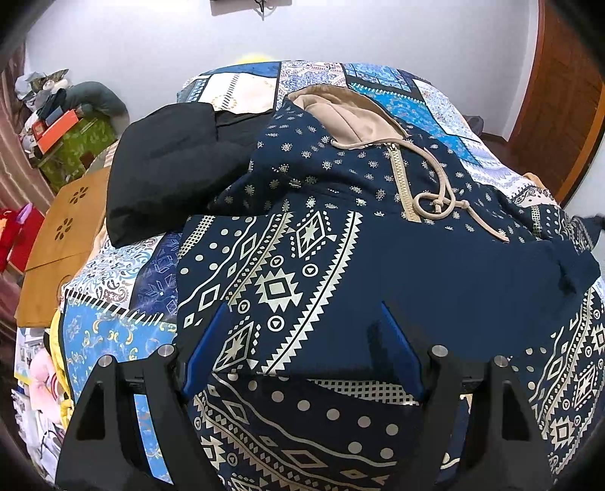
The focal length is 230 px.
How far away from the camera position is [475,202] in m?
0.224

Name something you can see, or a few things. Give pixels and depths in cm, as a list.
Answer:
- hoodie (321, 264): 17.6 cm
- bed quilt (113, 332): 16.0 cm
- black garment (166, 166): 21.1 cm

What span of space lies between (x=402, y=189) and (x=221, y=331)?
0.217m

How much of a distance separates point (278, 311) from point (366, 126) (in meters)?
0.245

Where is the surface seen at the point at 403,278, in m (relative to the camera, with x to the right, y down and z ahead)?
(0.079, 0.028, 0.168)

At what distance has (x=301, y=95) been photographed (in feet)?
1.157

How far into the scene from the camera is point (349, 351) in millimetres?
138

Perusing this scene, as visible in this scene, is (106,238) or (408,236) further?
(106,238)

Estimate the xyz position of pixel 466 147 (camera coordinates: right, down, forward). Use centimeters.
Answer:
(36.2, -21.2, 38.8)

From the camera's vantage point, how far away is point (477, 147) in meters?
0.394

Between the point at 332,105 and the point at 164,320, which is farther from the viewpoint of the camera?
the point at 332,105

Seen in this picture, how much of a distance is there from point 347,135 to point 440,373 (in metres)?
0.266

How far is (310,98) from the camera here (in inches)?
14.22

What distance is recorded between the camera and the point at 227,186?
8.47 inches

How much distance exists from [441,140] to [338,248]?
40.0 centimetres

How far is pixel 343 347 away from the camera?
5.53 inches

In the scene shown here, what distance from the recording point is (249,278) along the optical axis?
18.2 cm

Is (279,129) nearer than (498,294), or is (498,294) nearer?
(498,294)
